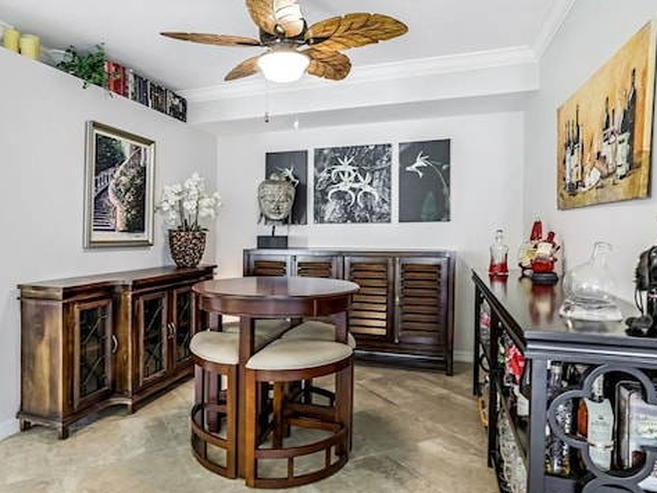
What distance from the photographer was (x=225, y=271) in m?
4.89

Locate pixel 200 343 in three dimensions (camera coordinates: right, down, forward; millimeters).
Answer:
(-674, 507, 2256)

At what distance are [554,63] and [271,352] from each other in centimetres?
254

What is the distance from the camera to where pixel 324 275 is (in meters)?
3.96

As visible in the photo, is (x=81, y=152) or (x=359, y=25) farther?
(x=81, y=152)

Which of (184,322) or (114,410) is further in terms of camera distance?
(184,322)

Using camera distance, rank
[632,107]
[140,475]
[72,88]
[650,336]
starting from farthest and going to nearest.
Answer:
1. [72,88]
2. [140,475]
3. [632,107]
4. [650,336]

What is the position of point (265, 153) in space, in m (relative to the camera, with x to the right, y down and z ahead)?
(-0.69, -1.01, 4.66)

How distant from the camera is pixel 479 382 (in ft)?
11.3

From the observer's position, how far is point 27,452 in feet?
7.47

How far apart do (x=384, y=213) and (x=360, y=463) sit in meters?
2.50

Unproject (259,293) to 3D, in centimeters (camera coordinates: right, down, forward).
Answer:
(-34, 23, 210)

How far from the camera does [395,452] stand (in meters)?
2.45

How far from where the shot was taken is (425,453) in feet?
8.06

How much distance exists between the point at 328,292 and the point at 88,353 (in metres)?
1.62

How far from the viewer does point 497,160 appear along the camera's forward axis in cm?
409

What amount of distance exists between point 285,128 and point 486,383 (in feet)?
9.89

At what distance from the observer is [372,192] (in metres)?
4.35

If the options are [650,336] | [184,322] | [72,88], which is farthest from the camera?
[184,322]

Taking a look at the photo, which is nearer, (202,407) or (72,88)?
(202,407)

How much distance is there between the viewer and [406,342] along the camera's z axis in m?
3.84

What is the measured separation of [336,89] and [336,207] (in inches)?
46.2

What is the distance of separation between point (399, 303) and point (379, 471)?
1745mm
